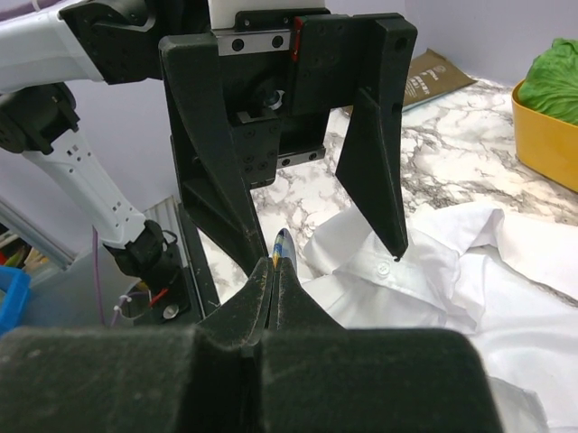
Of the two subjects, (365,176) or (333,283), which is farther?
(333,283)

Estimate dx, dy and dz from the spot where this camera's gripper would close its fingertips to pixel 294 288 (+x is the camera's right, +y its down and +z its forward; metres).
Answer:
(0.007, 0.001, -0.043)

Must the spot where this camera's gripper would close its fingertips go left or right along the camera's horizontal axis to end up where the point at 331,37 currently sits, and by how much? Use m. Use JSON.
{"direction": "right", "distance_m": 0.026}

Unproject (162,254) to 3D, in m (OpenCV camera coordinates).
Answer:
(-0.234, 0.066, 0.640)

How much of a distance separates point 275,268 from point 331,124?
783 millimetres

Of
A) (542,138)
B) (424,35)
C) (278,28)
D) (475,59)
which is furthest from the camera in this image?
(424,35)

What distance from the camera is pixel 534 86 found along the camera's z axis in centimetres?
46.9

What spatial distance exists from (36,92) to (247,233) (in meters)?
0.387

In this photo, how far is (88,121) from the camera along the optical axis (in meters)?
0.747

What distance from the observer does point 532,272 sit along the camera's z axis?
43.2 cm

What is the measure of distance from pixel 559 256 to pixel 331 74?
41.0cm

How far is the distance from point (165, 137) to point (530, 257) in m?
0.748

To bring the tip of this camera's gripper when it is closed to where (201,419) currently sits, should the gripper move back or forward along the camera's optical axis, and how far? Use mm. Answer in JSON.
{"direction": "back", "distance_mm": 108}

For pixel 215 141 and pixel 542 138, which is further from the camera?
pixel 542 138

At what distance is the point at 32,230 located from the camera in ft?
2.599

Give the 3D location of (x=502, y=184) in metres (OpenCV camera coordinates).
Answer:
(0.331, -0.053, 0.552)

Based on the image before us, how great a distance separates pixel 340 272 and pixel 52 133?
0.378 meters

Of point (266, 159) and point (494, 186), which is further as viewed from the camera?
point (494, 186)

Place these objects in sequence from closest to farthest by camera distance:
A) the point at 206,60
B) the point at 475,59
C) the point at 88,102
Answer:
the point at 206,60 < the point at 88,102 < the point at 475,59

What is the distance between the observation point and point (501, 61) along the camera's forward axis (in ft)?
2.351

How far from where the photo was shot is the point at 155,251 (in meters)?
0.615

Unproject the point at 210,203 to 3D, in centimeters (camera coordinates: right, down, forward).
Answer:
(-4.2, -0.8, 18.5)

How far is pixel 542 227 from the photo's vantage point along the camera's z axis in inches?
18.25

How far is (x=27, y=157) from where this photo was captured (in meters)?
0.429

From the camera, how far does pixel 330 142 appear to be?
0.814 metres

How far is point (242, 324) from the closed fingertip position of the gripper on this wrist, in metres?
0.069

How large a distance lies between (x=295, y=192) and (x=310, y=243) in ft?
0.792
